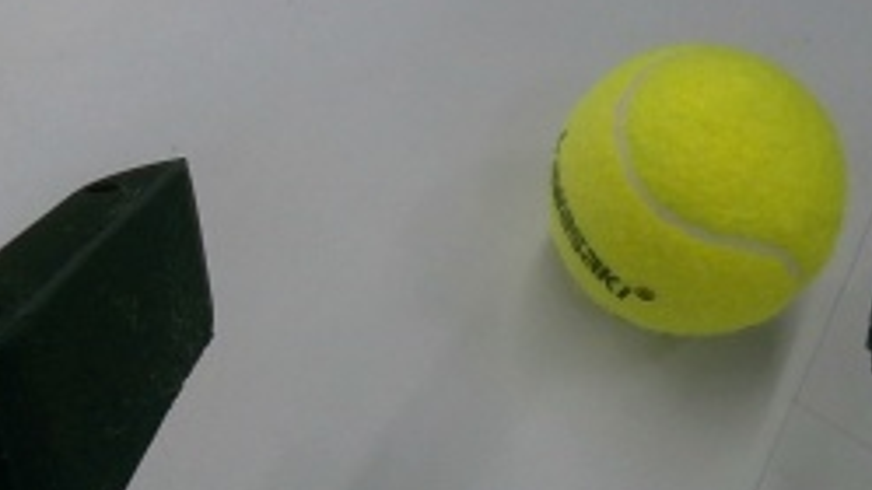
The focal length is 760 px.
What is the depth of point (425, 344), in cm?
18.5
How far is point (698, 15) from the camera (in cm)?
27.1
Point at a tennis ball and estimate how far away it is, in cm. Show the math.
Location: (698, 180)
Opposite edges: (555, 190), (845, 190)
Size in the image = 845 - 555 = 290 px
Real size ≈ 6.1 cm
Depth = focal length · real size / size in the image = 760 · 6.1 / 290 = 16.0 cm
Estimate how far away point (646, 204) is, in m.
0.151
